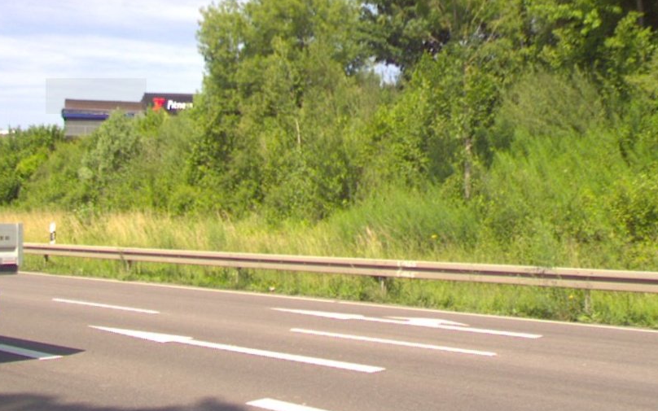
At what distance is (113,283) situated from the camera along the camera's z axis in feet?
65.6

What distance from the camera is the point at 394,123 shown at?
35.1 m

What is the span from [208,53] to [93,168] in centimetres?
1031

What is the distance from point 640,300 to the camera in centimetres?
1500

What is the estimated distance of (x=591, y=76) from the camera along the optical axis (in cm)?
2598

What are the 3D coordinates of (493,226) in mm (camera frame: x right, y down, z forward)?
(3886, 477, 19475)

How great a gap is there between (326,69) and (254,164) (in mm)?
7814

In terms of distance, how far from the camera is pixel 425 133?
27772 mm

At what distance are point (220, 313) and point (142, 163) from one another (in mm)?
34213

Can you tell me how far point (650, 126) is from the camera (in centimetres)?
2352

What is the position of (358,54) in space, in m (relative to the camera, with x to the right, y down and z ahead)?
(1.69, -8.55, 47.40)

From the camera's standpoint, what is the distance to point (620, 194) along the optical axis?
18.0 metres

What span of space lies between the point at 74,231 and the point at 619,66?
1917cm

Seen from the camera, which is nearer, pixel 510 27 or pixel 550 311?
pixel 550 311

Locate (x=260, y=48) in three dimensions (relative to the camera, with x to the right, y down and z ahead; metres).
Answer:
(-3.91, -8.58, 45.42)

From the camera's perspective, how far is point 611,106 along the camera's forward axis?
24.2 m

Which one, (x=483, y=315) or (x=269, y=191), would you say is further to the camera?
(x=269, y=191)

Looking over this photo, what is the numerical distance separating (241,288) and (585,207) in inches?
309

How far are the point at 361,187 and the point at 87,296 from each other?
52.2 feet

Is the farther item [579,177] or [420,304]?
[579,177]

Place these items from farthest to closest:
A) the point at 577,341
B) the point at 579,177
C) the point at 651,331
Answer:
the point at 579,177, the point at 651,331, the point at 577,341

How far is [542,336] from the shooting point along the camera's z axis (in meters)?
10.8

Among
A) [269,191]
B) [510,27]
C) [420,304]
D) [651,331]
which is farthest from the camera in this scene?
[269,191]
